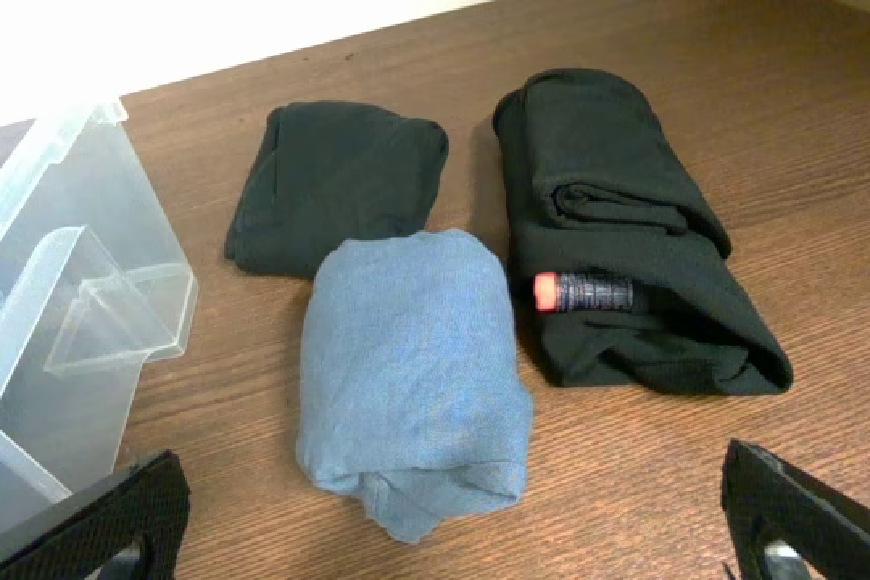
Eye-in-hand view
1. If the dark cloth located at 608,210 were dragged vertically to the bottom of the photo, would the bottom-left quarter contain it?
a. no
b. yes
a
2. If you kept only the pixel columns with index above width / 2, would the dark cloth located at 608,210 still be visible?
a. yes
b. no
a
